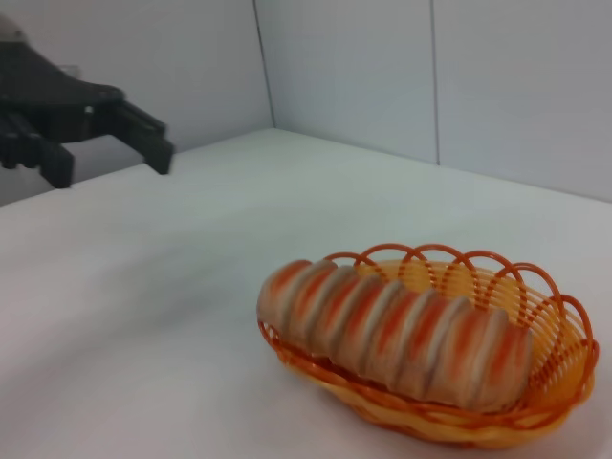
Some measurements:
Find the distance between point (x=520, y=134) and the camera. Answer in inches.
22.5 in.

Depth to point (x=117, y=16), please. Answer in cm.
86.4 cm.

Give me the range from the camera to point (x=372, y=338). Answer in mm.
282 mm.

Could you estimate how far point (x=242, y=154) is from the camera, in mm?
878 mm.

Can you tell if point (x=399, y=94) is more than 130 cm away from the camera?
No.

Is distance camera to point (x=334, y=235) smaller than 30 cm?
No.

